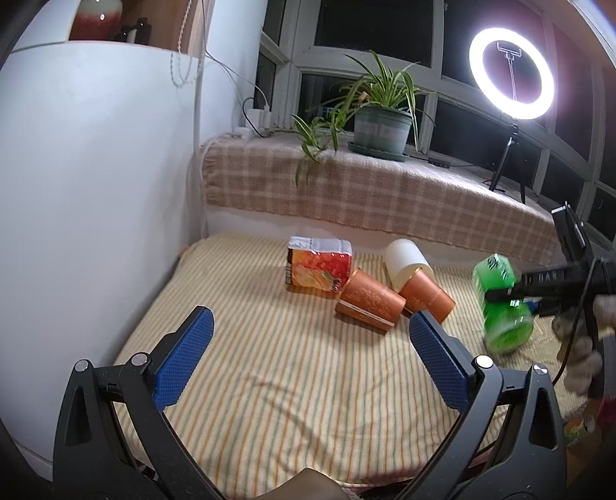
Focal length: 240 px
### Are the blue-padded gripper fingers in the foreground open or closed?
Wide open

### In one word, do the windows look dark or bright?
Dark

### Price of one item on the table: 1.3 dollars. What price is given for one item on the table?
1.3 dollars

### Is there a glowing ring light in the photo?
Yes, a glowing ring light stands near the window.

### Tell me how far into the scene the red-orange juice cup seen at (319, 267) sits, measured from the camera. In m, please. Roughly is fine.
0.34m

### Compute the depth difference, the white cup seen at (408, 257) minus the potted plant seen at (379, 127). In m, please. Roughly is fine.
-0.08m

